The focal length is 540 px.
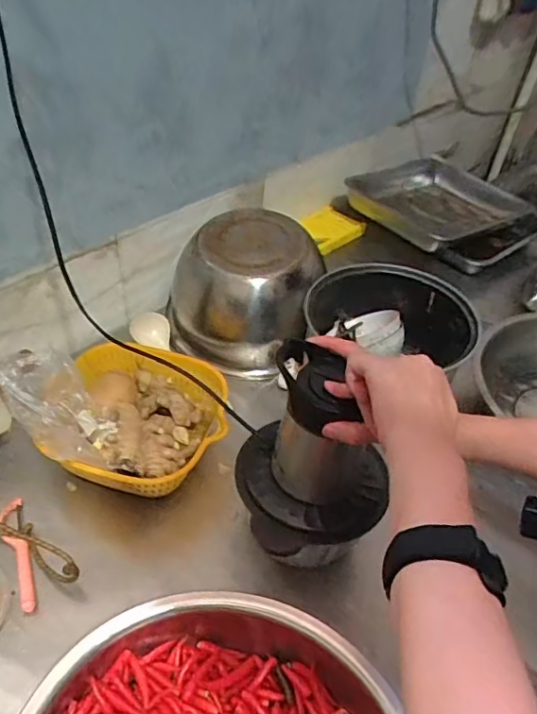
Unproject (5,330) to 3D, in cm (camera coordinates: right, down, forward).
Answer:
(-35.4, -3.4, 70.5)

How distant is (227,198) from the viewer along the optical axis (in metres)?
0.81

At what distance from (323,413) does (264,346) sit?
0.29 meters

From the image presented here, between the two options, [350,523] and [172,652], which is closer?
[172,652]

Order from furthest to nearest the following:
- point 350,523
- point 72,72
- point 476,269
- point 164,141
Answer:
point 476,269 → point 164,141 → point 72,72 → point 350,523

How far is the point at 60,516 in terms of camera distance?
1.974ft

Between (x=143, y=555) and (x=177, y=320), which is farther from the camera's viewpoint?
(x=177, y=320)

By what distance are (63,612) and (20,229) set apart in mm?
458

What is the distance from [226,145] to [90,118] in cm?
18.7

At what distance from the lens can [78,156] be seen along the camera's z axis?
0.69 meters

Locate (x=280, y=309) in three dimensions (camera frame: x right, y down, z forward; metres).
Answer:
(0.012, -0.059, 0.754)

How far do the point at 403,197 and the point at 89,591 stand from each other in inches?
28.88

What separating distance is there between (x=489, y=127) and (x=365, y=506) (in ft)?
2.25

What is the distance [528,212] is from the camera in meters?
0.89

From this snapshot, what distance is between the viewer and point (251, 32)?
0.72 meters

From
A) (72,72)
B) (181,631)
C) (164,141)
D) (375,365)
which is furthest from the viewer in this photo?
(164,141)

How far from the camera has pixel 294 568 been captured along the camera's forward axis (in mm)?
583

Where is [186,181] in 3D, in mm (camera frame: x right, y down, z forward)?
(-117, -235, 775)

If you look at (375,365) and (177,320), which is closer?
(375,365)

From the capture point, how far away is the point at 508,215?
2.907 feet

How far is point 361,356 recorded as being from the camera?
439 millimetres

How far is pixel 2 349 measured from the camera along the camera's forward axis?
712mm

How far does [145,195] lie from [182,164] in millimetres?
66
